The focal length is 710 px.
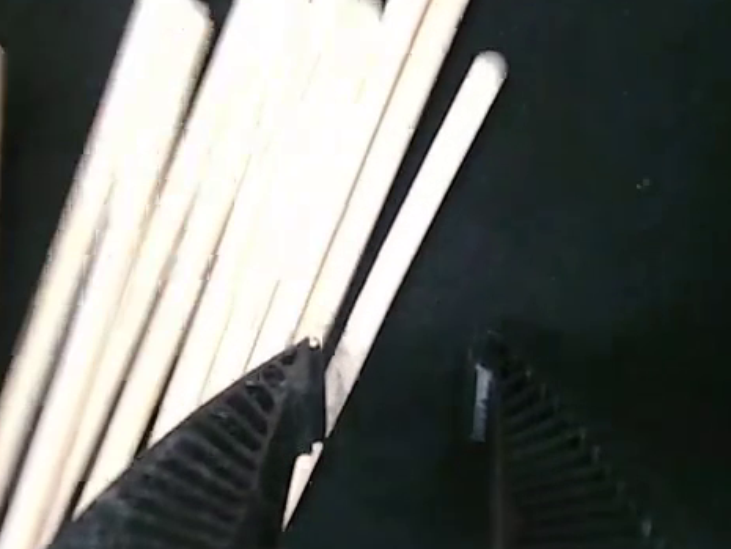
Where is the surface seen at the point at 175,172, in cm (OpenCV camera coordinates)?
(-3.2, -1.7, 12.1)

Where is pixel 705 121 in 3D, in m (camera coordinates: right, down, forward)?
(0.056, -0.025, 0.117)

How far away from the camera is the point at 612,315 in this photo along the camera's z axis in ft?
0.423

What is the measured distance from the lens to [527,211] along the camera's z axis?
123 mm

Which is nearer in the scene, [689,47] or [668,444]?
[689,47]

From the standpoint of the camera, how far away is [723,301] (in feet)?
0.420

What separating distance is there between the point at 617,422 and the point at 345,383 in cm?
5.2

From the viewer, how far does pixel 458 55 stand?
0.376 ft

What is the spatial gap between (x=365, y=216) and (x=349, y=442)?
4.5 centimetres

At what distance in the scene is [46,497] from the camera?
0.140 m

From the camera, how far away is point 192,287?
0.419ft

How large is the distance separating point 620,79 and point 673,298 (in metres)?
0.040

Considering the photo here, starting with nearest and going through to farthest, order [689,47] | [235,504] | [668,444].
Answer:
[235,504], [689,47], [668,444]

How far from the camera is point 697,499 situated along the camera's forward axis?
141mm

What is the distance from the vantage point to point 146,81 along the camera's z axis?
0.115 meters

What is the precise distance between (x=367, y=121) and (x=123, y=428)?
0.074 m

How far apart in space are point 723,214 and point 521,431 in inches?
2.12

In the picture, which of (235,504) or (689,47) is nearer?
(235,504)

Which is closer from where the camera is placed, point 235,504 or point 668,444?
point 235,504

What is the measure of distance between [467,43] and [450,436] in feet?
0.236

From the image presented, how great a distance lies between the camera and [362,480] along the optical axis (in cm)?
14.0

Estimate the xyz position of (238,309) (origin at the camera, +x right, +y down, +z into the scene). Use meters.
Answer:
(-0.023, 0.006, 0.129)

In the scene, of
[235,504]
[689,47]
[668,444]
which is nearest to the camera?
[235,504]
